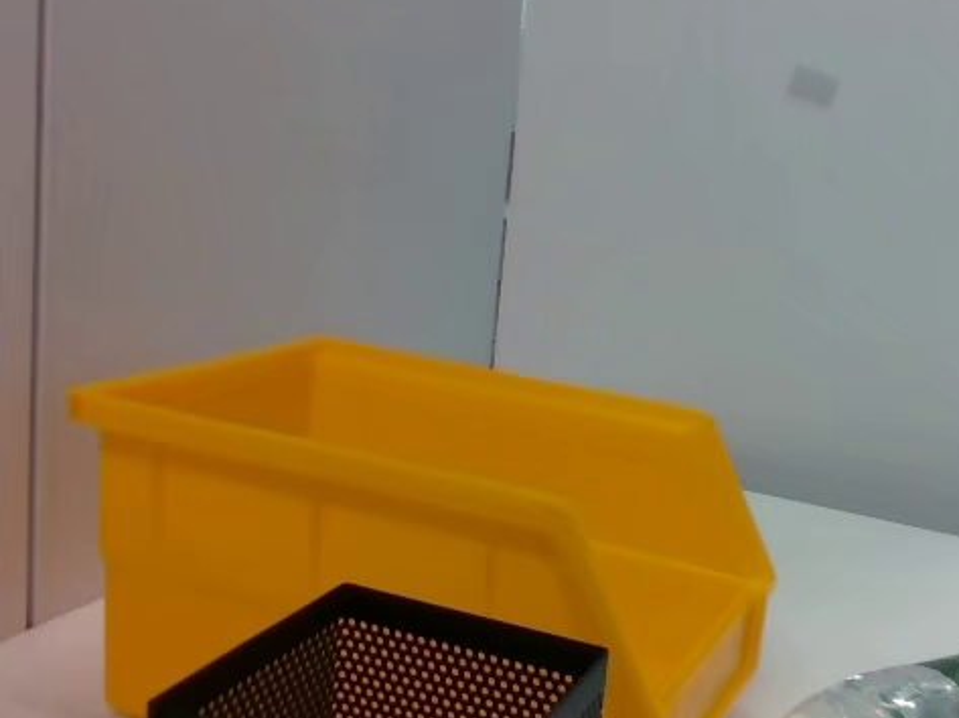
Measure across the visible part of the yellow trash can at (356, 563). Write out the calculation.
Actual span ≈ 23.8 cm
Endpoints: (103, 513), (759, 643)
Span in the image = sqrt((759 - 103)^2 + (643 - 513)^2) = 669 px
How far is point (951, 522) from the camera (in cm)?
84.5
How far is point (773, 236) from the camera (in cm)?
83.4
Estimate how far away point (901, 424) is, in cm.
84.0
